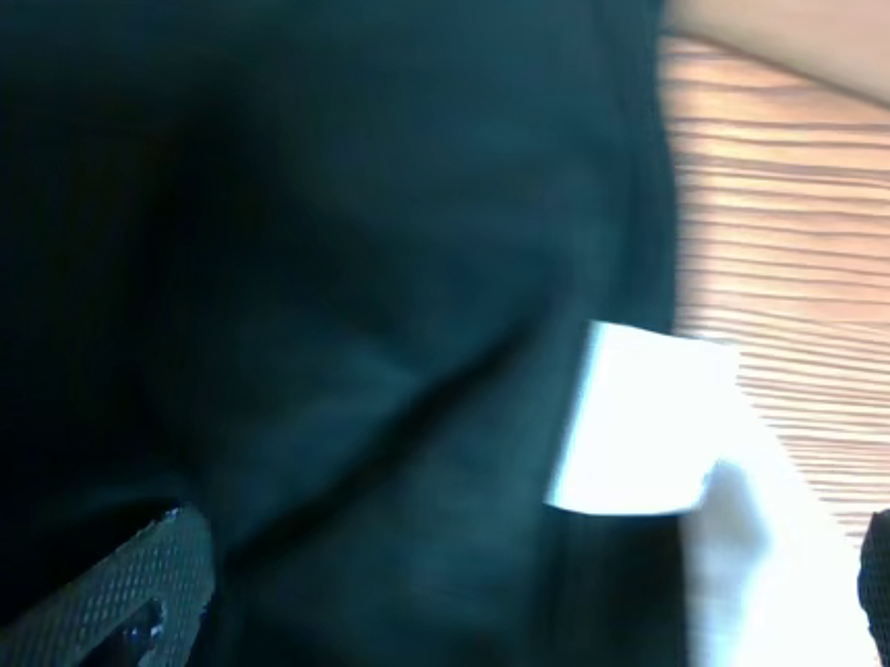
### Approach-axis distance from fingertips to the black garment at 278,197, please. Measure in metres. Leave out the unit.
0.087

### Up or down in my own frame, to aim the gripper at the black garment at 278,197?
up

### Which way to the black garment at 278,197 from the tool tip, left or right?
left

